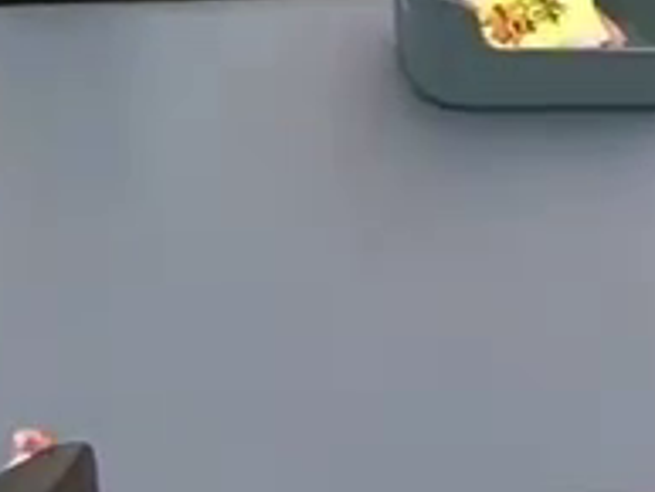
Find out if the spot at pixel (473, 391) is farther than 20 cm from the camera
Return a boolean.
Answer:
True
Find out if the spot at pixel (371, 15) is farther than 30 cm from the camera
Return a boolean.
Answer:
True
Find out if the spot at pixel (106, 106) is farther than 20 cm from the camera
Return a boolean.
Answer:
True
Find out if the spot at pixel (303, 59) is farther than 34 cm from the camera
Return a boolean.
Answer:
True
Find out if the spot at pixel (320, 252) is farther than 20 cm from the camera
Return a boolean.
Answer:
True
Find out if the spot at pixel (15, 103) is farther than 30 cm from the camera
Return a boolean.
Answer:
True
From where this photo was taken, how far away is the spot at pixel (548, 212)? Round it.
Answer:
About 46 cm.
